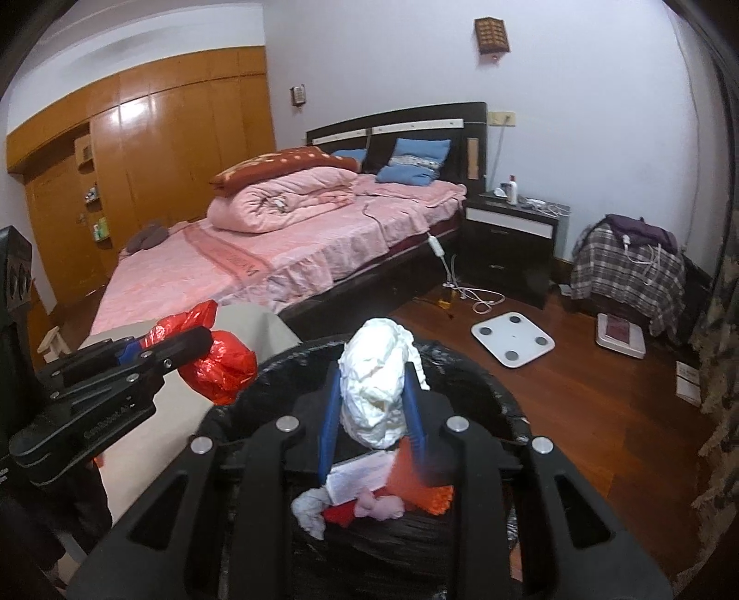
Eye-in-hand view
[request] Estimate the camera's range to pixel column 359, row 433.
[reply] 0.11 meters
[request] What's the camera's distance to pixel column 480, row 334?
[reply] 1.12 meters
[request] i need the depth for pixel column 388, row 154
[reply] 1.86 meters
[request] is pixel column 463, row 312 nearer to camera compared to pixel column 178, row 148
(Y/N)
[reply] Y
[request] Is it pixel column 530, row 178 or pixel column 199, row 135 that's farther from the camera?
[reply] pixel column 199, row 135
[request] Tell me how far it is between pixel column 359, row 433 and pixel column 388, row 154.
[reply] 2.09 meters
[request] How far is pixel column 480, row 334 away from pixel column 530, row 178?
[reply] 0.95 meters
